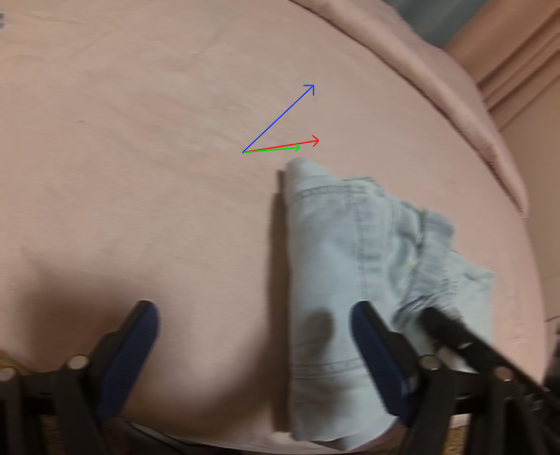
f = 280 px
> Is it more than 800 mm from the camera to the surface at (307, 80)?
No
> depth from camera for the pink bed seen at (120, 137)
167 mm
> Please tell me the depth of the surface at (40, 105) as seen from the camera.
141 mm
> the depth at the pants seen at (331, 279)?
154 mm
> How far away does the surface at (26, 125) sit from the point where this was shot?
130 mm
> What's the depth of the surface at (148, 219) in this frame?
152 mm
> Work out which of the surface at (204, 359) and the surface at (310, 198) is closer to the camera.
The surface at (204, 359)
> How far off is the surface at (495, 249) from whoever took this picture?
461 mm
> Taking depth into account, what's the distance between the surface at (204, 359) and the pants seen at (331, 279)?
82 mm
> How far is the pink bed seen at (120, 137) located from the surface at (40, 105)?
79 mm
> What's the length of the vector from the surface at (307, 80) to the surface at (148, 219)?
276 mm
